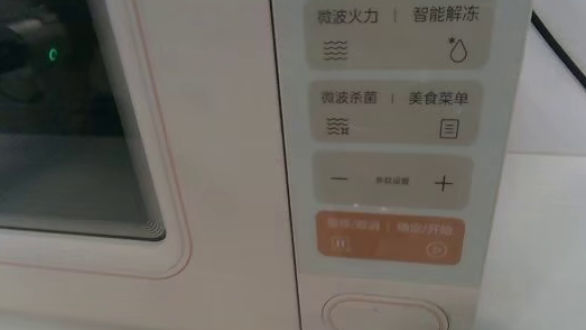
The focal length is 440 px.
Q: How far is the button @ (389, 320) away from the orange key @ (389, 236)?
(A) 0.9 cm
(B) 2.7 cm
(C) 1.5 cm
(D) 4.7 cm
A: (D)
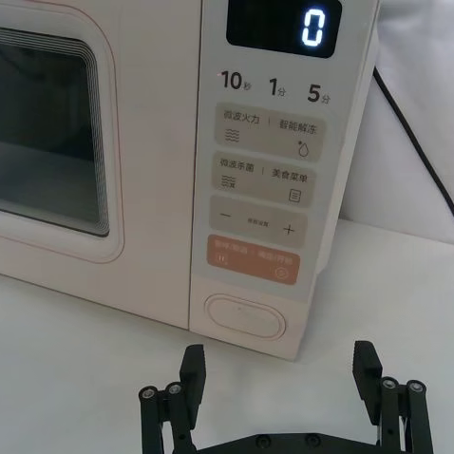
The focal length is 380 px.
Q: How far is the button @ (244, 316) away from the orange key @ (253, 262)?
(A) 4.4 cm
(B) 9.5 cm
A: (A)
